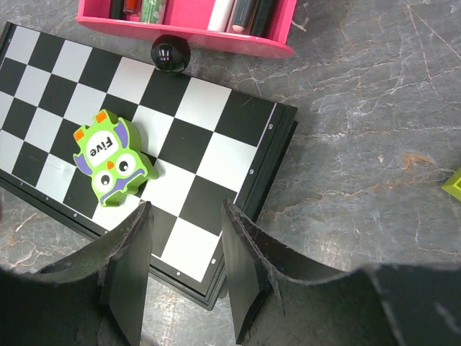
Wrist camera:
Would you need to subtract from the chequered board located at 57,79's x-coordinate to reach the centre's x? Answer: no
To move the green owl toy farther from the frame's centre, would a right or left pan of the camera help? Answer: right
